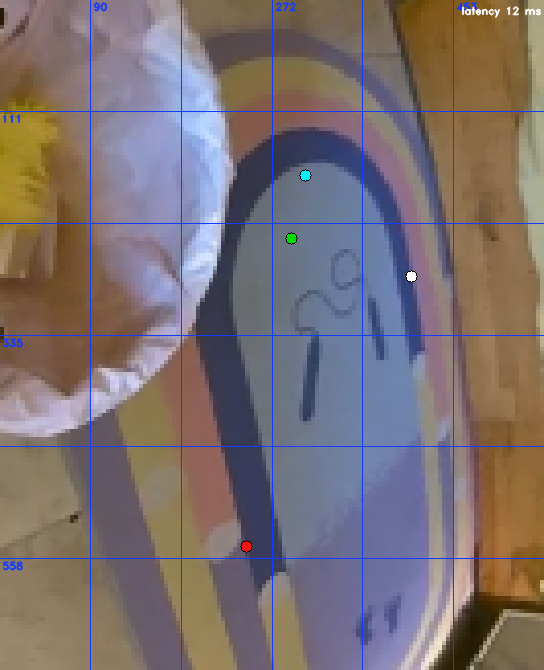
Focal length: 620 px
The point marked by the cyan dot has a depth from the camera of 88.3cm.
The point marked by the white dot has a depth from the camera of 113.4cm.
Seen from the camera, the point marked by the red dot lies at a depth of 80.9cm.
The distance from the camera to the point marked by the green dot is 85.9cm.
